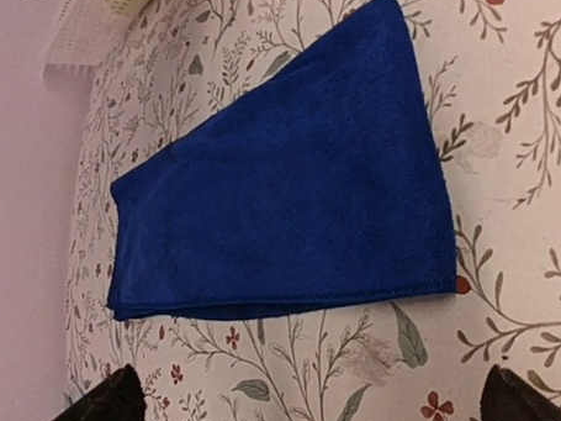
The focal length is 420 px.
Checking: how far is the cloth at (x=303, y=201) from my camera right now in cm? approximately 22.1 centimetres
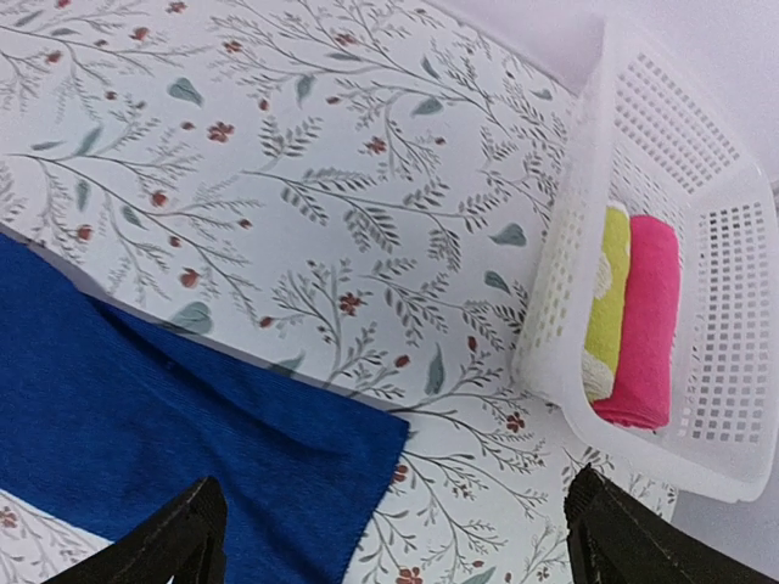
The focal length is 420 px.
Checking: how far is the cloth at (x=123, y=410) from my camera right now in cm? approximately 18.8 centimetres
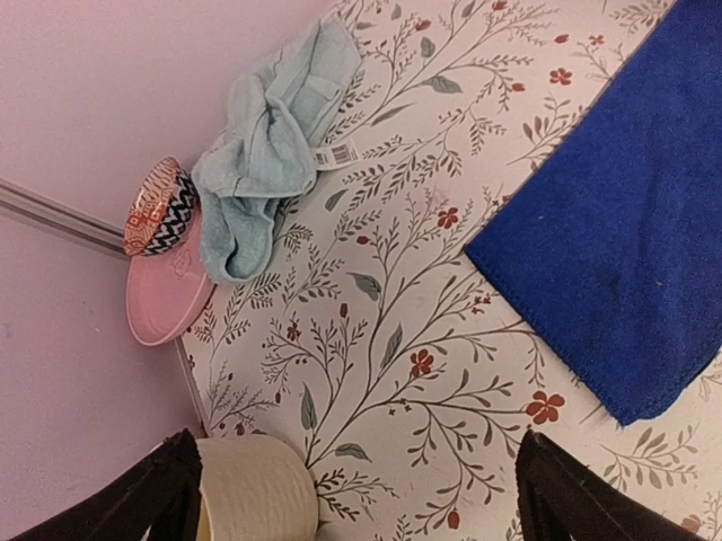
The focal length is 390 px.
Checking: how far is the cloth at (x=276, y=132) from my camera right now in cm? approximately 31.2 centimetres
